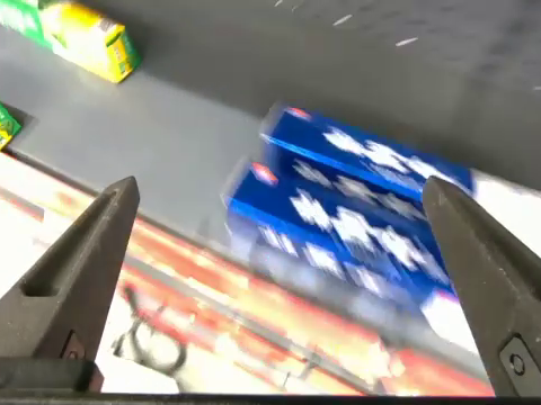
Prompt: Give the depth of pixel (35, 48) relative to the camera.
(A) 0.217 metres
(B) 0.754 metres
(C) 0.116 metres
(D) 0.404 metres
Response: (D) 0.404 metres

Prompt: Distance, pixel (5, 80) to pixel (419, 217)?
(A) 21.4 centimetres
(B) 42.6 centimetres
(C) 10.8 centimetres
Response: (B) 42.6 centimetres

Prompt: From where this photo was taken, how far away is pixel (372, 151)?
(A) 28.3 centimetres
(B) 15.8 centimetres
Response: (A) 28.3 centimetres

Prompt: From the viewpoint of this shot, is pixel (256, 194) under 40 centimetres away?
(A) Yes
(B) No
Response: (A) Yes

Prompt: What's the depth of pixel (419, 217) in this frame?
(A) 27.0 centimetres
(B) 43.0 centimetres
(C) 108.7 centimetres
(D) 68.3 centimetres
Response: (A) 27.0 centimetres

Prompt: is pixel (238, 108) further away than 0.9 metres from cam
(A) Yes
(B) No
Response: (B) No

